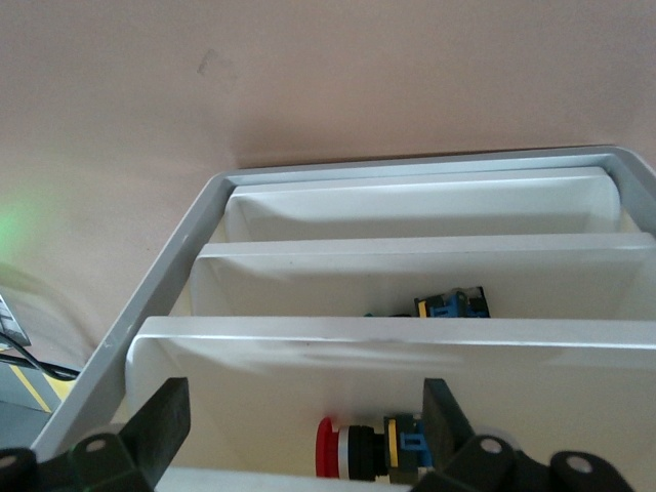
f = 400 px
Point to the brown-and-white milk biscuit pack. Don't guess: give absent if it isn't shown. absent
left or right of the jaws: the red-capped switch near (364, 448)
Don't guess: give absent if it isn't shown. Right.
